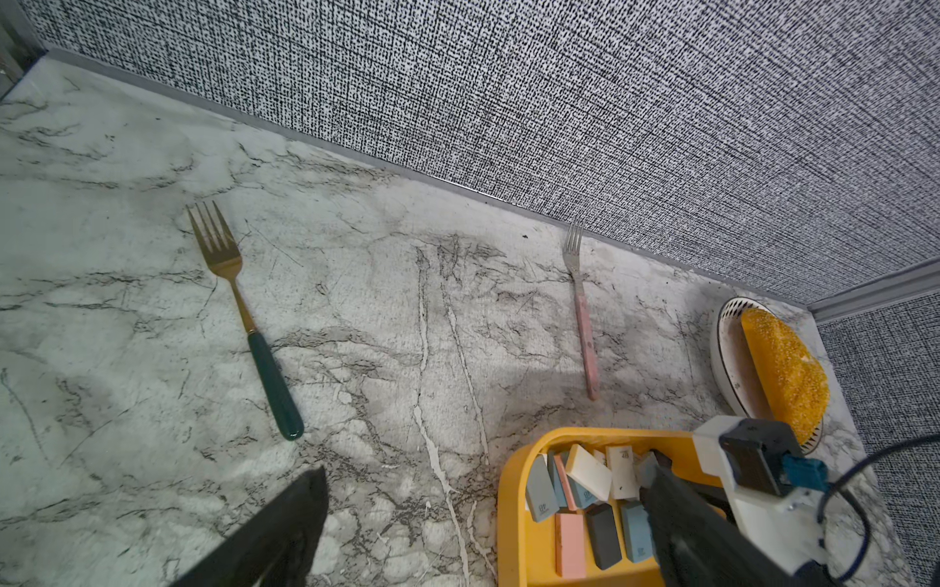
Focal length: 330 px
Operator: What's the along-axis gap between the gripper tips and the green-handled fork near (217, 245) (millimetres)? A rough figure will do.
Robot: 194 millimetres
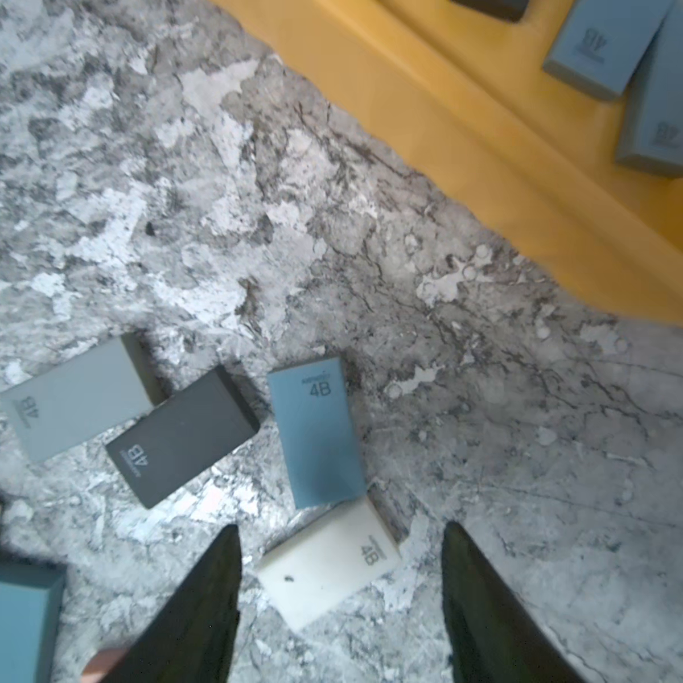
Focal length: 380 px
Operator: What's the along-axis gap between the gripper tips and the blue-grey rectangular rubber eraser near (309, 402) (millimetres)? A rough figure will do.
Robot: 41 millimetres
